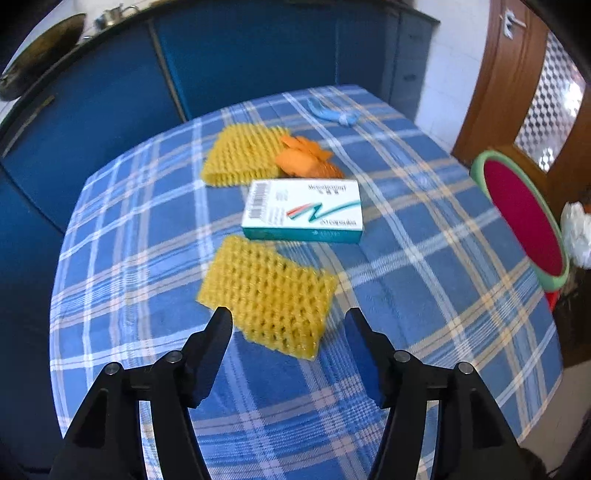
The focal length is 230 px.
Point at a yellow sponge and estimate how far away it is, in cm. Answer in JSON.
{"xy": [277, 302], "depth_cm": 13.9}
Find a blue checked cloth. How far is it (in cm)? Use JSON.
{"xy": [438, 274], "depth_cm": 15.1}
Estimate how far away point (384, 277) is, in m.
0.15
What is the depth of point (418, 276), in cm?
15.1
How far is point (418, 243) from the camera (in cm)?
16.5
